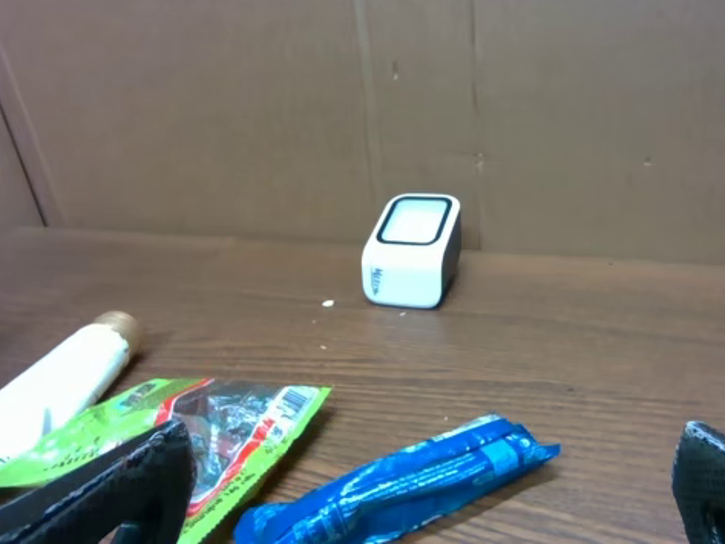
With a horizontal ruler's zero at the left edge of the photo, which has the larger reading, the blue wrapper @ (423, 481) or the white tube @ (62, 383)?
the blue wrapper
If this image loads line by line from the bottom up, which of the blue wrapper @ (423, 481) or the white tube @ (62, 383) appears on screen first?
the blue wrapper
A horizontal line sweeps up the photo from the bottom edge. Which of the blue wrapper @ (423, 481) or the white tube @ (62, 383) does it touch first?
the blue wrapper
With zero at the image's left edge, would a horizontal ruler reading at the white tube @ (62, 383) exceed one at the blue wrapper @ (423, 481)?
no
